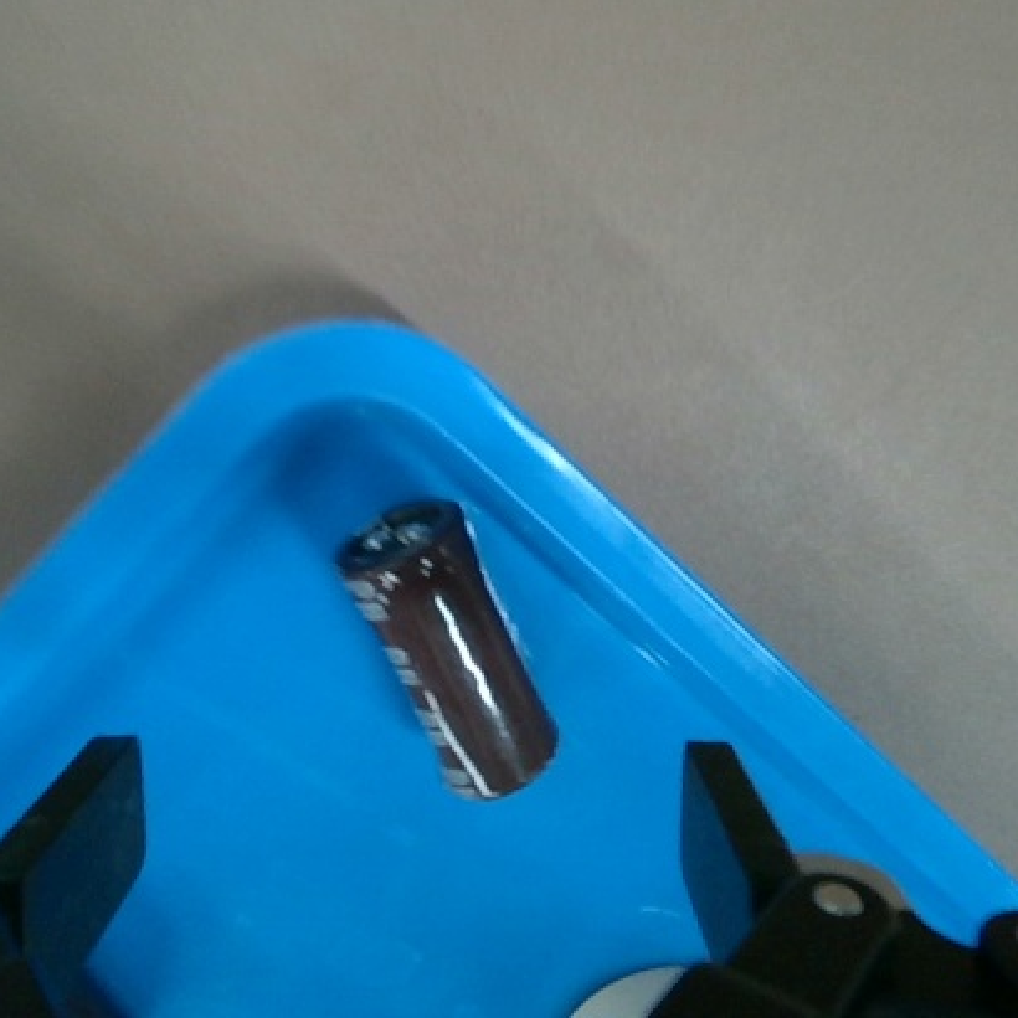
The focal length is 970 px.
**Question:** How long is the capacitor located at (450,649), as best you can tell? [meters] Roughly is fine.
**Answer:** approx. 0.07 meters

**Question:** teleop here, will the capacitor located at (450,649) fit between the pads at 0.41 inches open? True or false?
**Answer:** false

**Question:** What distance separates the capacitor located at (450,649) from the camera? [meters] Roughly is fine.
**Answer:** approx. 0.20 meters

